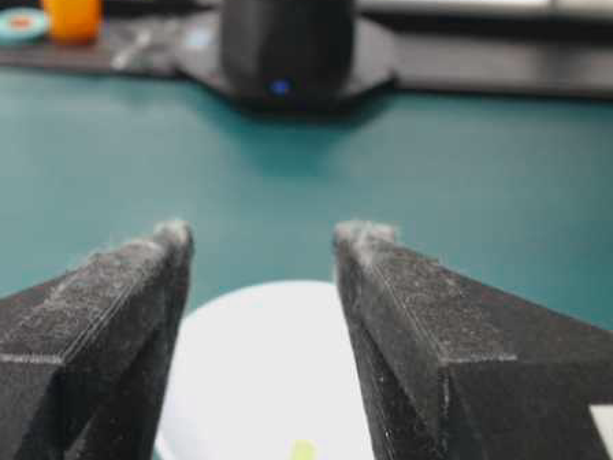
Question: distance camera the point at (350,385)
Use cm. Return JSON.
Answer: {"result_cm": 48.1}

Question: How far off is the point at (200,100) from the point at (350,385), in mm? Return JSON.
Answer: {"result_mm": 387}

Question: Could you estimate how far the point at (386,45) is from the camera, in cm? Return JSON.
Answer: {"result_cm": 85.2}

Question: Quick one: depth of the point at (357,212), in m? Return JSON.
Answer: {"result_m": 0.659}

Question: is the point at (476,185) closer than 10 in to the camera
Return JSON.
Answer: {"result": false}

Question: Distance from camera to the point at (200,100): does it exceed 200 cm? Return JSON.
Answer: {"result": false}

